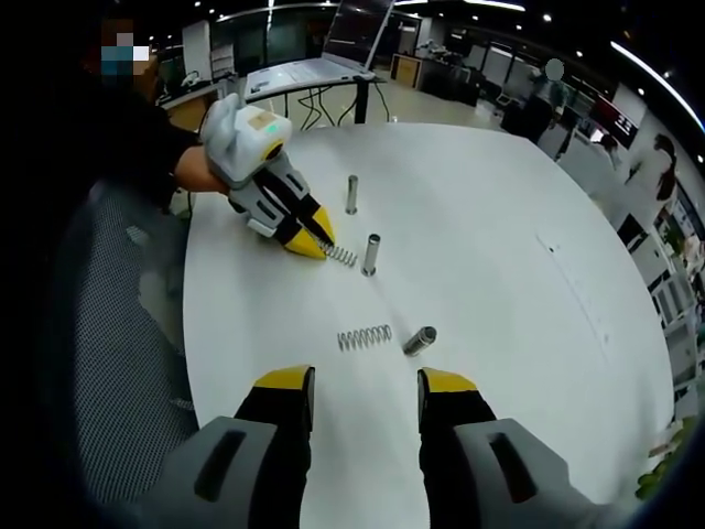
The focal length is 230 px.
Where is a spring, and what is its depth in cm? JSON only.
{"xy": [360, 338], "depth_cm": 22.9}
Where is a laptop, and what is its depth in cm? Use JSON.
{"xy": [268, 83], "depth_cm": 34.5}
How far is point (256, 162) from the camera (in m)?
0.174
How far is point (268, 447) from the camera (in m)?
0.049
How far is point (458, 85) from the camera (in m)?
3.381
